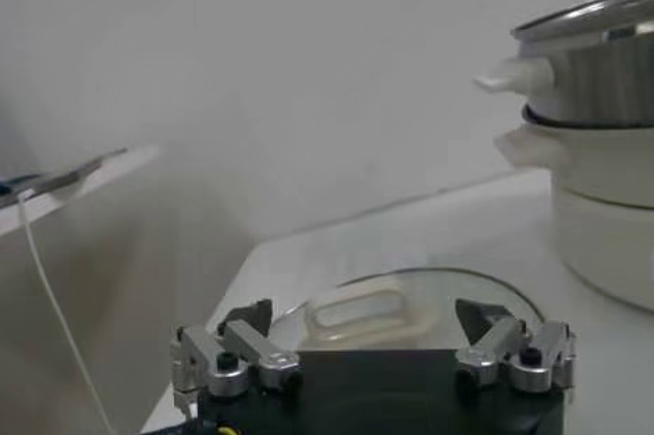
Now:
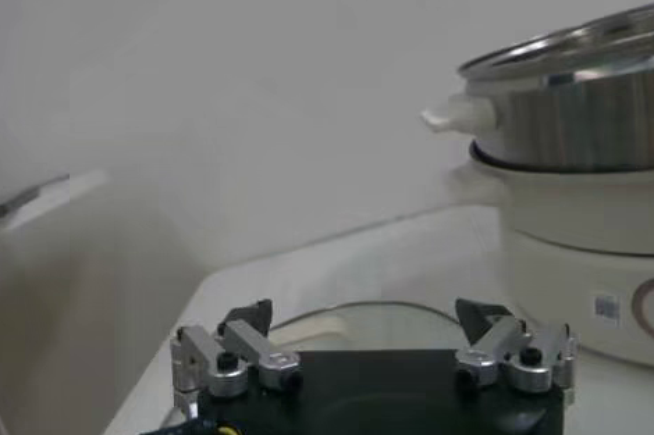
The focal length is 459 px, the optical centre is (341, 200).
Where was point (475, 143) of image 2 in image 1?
[528, 106]
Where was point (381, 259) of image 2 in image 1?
[427, 229]
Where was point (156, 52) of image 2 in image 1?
[206, 29]
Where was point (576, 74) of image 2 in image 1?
[639, 26]
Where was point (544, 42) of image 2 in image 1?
[602, 4]
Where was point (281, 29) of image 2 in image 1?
[327, 3]
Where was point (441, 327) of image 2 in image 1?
[491, 291]
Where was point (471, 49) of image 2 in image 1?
[519, 17]
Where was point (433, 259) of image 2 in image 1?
[480, 228]
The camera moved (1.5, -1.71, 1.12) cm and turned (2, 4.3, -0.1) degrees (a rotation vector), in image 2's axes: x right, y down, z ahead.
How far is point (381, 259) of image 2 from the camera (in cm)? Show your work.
Match in image 1: (427, 229)
Lens distortion: small
Corrected for the turn = (427, 229) rotated by (-2, -4.3, 0.1) degrees = (392, 245)
Parallax in y = 245 - 259 = -14 px
Pixels from centre = 245 - 200 = 45 px
Depth = (focal length * move down - pixels from centre * move ahead) / parallax = (459 * (-1.71) - 45 * 1.12) / (-14) = (-784.89 - 50.4) / (-14) = -835.29 / (-14) = 59.7 cm
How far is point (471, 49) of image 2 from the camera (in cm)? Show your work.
Match in image 1: (519, 17)
Lens distortion: small
Corrected for the turn = (519, 17) rotated by (-2, -4.3, 0.1) degrees = (479, 40)
Parallax in y = 40 - 49 = -9 px, too small to triangulate
Estimated depth ≈ 64.6 cm
